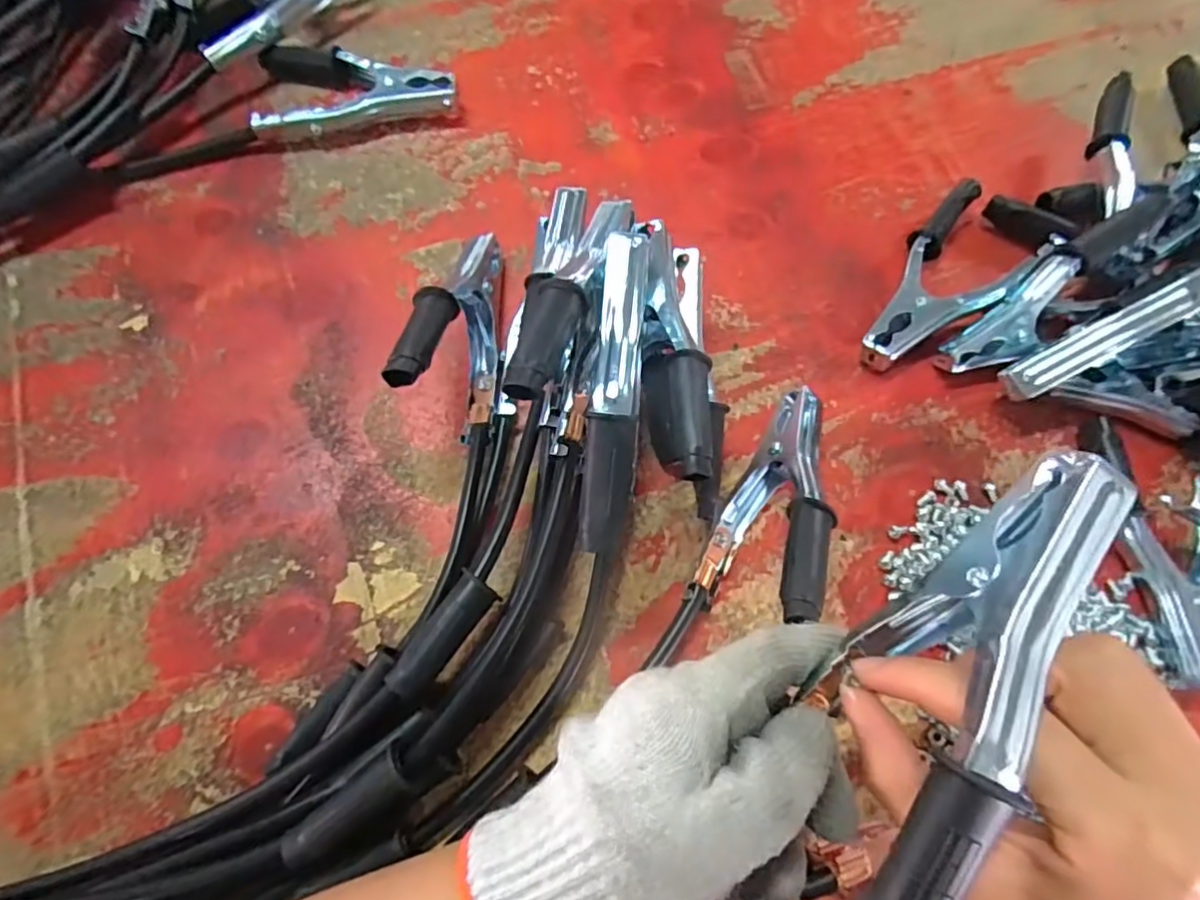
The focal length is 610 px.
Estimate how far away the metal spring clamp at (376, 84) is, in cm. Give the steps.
Edge pixels: (250, 115), (456, 80)
Actual span: about 14.7 cm
Span in the image = sqrt((456 - 250)^2 + (115 - 80)^2) = 209 px
Distance = focal length * actual span / span in the image = 610 * 14.7 / 209 = 42.9 cm
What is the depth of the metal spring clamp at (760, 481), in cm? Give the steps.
Edge pixels: (801, 387), (710, 606)
Actual span: about 12.3 cm
Span in the image = sqrt((801 - 710)^2 + (606 - 387)^2) = 237 px
Distance = focal length * actual span / span in the image = 610 * 12.3 / 237 = 31.7 cm
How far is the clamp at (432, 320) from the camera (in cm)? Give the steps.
Edge pixels: (491, 233), (466, 435)
Actual span: about 11.4 cm
Span in the image = sqrt((491 - 466)^2 + (435 - 233)^2) = 204 px
Distance = focal length * actual span / span in the image = 610 * 11.4 / 204 = 34.1 cm
